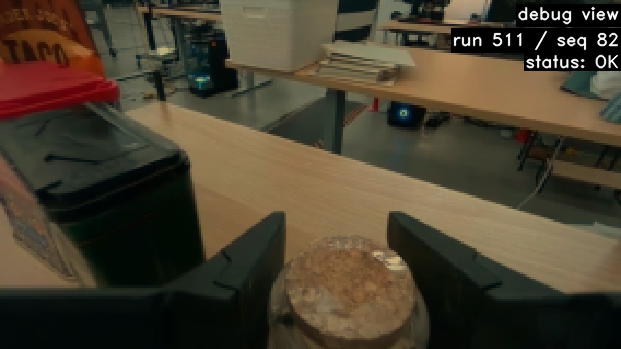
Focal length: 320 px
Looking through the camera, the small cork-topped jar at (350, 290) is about 7.0 cm away.
